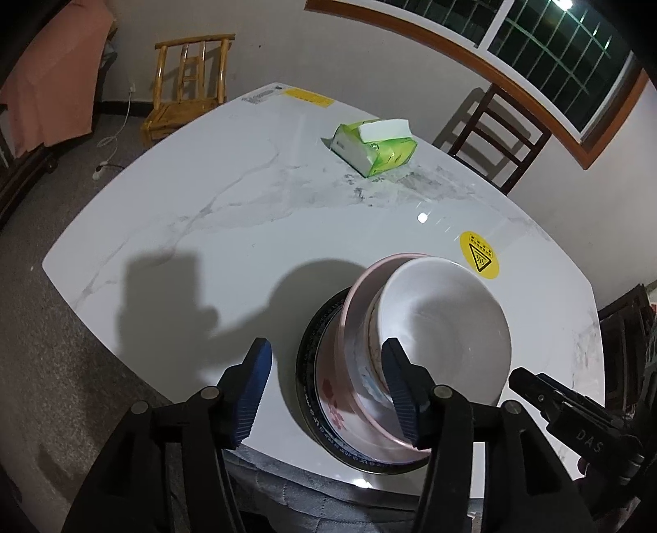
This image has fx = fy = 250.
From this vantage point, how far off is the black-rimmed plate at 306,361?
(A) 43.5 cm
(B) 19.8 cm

B

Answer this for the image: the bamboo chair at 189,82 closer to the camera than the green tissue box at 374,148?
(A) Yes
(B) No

B

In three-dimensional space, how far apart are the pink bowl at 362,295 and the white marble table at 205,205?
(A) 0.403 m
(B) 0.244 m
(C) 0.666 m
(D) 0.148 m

B

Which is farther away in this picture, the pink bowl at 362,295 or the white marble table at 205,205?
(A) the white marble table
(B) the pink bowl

A

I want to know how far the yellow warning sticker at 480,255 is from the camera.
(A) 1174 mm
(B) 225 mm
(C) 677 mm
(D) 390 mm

D

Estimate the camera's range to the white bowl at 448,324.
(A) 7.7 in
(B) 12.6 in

A

